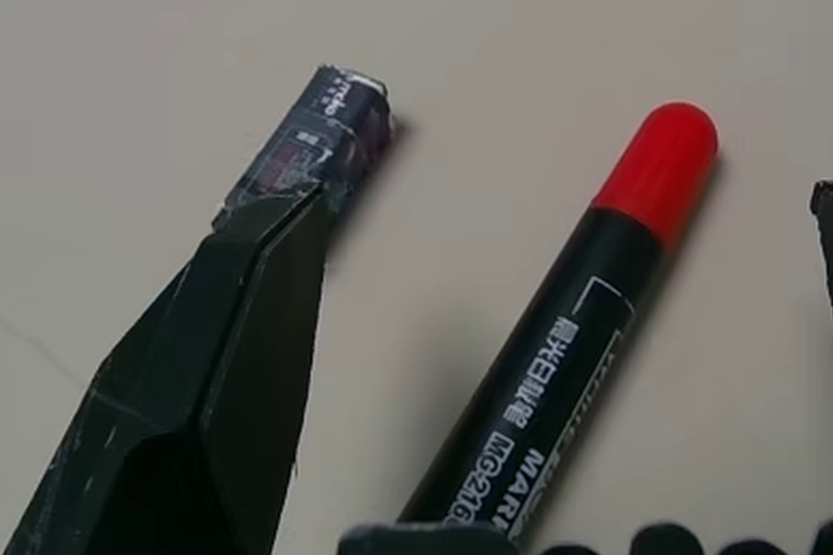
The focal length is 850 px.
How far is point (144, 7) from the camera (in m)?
0.200
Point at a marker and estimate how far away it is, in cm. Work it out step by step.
Location: (572, 337)
Edges: (530, 302), (616, 354)
Size in the image = √((616 − 530)² + (354 − 302)²) = 100 px
Actual size ≈ 1.8 cm
Depth = focal length × actual size ÷ size in the image = 850 × 1.8 ÷ 100 = 15.3 cm
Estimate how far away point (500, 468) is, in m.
0.136
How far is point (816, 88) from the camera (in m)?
0.191
